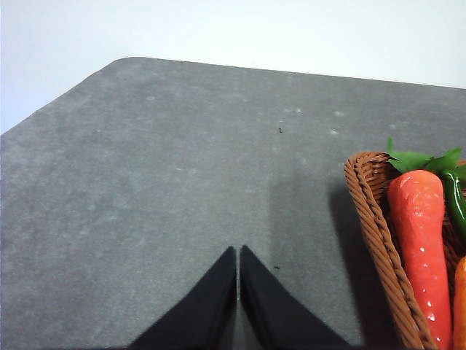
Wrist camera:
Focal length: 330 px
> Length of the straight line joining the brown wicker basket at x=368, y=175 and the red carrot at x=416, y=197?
about 5.0cm
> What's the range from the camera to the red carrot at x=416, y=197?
about 25.7cm
